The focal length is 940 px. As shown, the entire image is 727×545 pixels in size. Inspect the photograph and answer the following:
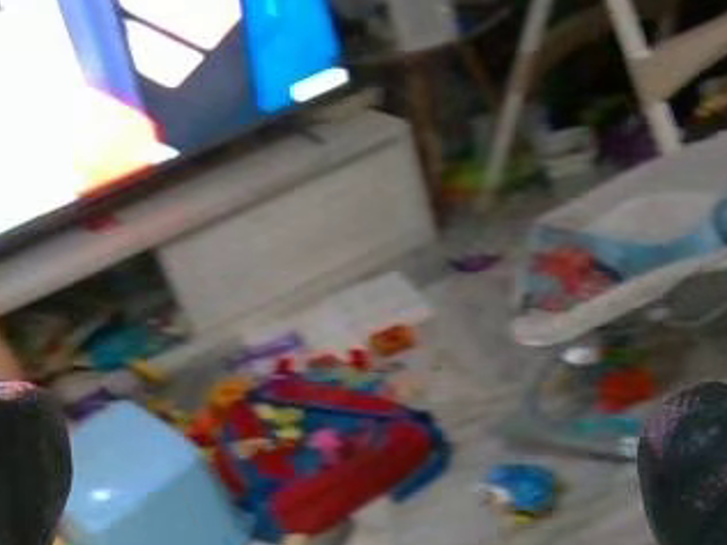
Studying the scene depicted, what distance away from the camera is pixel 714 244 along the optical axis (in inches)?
53.49

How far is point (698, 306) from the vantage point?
3.888 ft

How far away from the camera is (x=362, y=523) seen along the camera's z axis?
4.153 feet

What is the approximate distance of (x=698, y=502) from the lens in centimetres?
9.1
